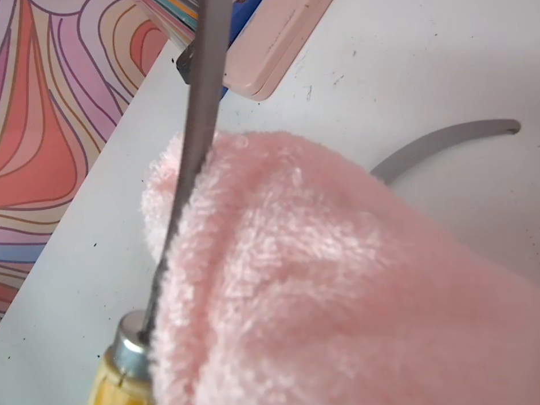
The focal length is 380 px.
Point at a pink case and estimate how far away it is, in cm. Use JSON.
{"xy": [263, 51], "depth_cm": 40.1}
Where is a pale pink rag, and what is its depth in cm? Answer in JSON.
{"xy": [324, 275], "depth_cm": 6.4}
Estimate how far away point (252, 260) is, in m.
0.068
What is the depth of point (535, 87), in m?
0.257
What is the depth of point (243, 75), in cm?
40.3
